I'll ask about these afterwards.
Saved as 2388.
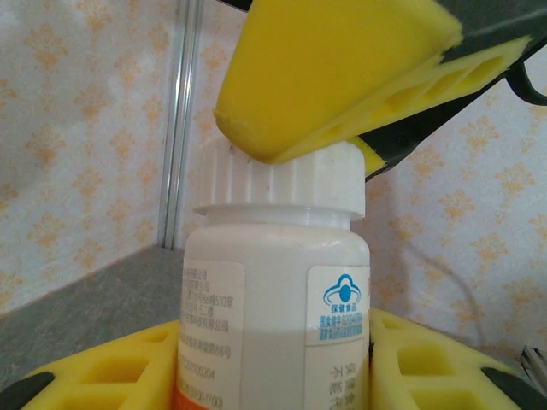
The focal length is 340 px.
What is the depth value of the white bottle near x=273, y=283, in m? 0.063
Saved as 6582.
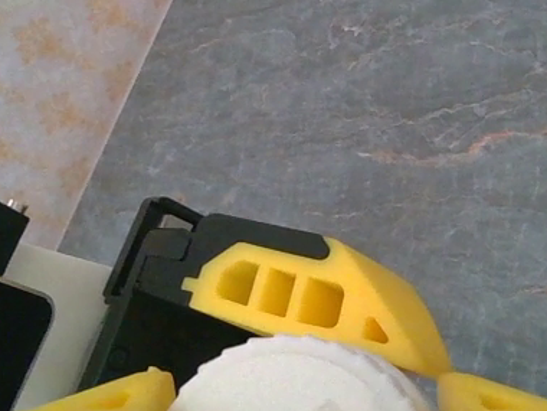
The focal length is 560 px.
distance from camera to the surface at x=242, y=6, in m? 0.597
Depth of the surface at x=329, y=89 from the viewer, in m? 0.491
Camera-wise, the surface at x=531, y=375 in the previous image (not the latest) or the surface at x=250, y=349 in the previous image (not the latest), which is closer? surface at x=250, y=349 in the previous image (not the latest)
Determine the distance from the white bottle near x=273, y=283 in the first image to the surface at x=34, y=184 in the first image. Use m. 0.501
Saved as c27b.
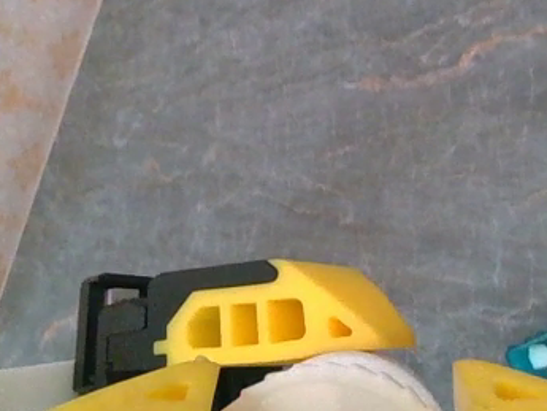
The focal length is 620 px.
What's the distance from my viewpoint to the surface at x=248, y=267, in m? 0.169
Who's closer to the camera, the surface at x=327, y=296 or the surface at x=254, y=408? surface at x=254, y=408
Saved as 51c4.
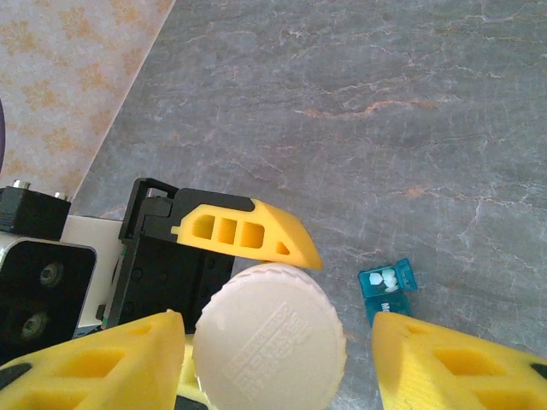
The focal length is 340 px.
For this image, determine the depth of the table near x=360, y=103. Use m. 0.401
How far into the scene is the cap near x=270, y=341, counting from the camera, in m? 0.085
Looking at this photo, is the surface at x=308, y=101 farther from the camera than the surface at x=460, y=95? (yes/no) Yes.
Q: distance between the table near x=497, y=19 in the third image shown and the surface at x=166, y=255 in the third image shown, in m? 0.340
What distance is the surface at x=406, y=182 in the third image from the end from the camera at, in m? 0.421
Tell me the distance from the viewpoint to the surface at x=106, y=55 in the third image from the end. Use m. 0.744
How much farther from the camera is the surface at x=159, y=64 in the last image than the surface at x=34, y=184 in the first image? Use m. 0.148
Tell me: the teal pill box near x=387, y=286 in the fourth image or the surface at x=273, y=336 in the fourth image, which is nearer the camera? surface at x=273, y=336 in the fourth image
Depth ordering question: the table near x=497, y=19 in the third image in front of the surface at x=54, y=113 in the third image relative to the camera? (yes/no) Yes.
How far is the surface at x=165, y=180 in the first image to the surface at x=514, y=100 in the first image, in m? 0.649
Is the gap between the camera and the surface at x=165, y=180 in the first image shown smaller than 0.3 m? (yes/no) No.
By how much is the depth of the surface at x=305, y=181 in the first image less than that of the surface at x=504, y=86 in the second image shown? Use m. 0.319
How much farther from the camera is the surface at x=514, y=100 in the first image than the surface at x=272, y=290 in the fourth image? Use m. 0.440
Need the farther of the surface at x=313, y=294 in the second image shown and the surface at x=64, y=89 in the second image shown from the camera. surface at x=64, y=89 in the second image shown
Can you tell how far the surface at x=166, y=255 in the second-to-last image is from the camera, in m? 0.562
